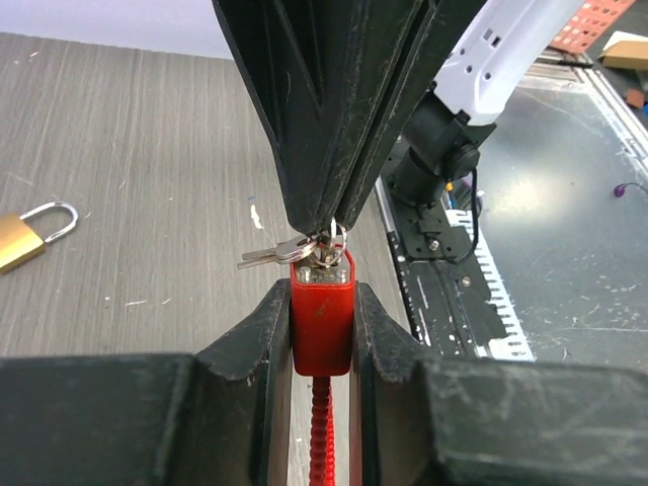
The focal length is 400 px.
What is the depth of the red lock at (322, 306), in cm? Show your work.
Physical span ≈ 3.2 cm
Edge pixels: (322, 268), (322, 376)
Span in pixels = 376 - 268 = 108 px
Distance from the camera = focal length · physical span / span in pixels = 400 · 3.2 / 108 = 11.9 cm
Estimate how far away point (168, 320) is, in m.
0.362
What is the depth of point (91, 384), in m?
0.033
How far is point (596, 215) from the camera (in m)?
0.580
